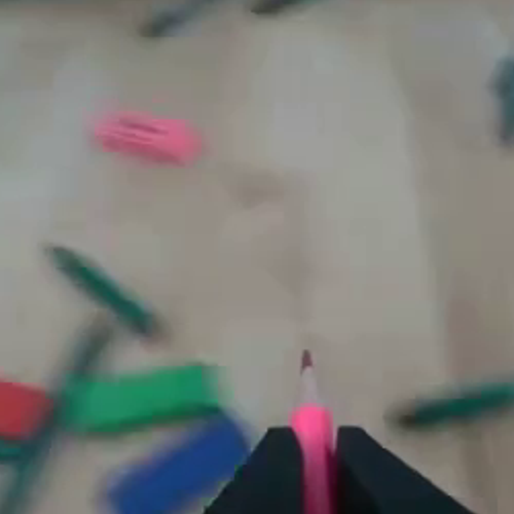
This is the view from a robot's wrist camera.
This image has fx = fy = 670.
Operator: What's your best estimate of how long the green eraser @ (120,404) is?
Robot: I make the green eraser @ (120,404) about 2.0 inches.
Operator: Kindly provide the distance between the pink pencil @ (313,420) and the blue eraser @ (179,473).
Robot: Around 4.3 inches, point to point.
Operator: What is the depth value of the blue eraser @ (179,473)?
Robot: Depth: 8.1 inches.
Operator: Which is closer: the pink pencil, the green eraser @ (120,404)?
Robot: That's the pink pencil.
